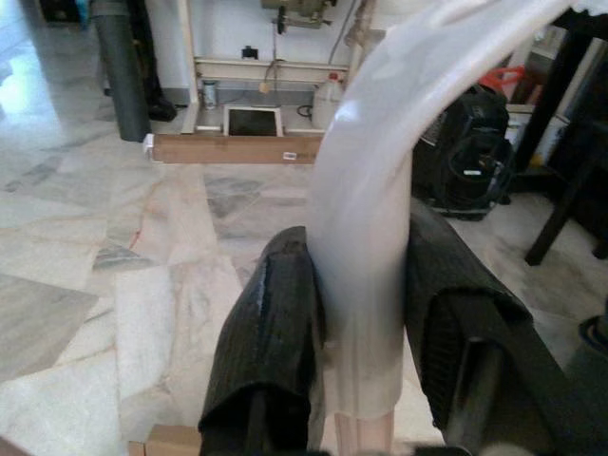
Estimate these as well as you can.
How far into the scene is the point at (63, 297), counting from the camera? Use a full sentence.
In this image, the depth of the point at (63, 297) is roughly 89 cm.
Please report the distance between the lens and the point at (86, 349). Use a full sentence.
In this image, the depth of the point at (86, 349) is roughly 80 cm.
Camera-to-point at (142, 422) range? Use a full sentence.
From the look of it, the point at (142, 422) is 70 cm from the camera.
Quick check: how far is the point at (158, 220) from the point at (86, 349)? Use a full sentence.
As the crow flies, the point at (158, 220) to the point at (86, 349) is 43 cm.
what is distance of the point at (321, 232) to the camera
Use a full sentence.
The point at (321, 232) appears at a camera distance of 7 cm.
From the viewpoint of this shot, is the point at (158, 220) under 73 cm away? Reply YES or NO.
NO
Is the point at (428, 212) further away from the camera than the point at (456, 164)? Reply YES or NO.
NO
